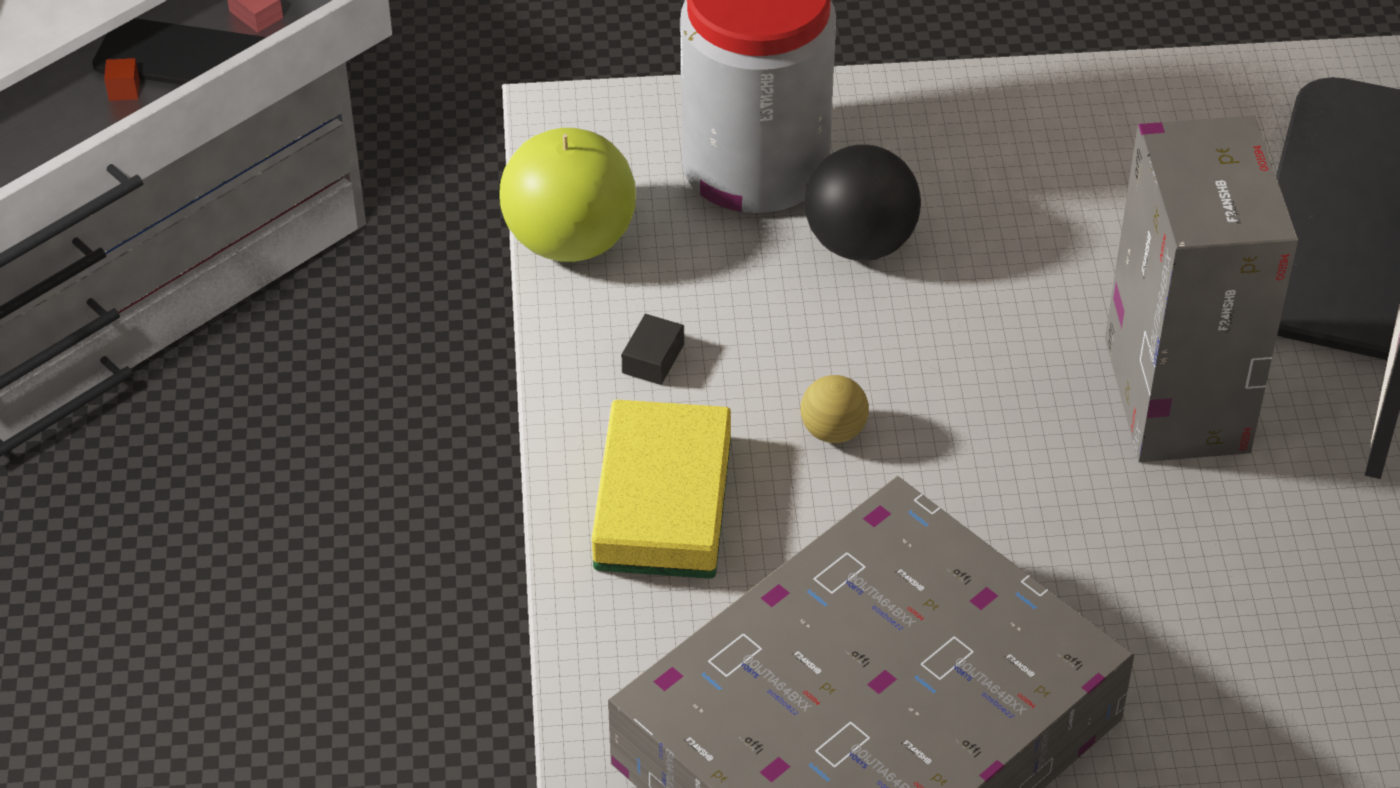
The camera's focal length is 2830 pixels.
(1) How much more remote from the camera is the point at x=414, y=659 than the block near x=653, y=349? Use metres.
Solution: 1.01
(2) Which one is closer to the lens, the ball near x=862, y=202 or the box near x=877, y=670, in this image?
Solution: box
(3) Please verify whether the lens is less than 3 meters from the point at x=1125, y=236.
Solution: yes
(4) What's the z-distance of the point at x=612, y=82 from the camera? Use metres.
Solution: 1.74
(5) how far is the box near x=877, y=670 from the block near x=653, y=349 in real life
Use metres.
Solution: 0.27
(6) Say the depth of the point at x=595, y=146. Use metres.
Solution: 1.60
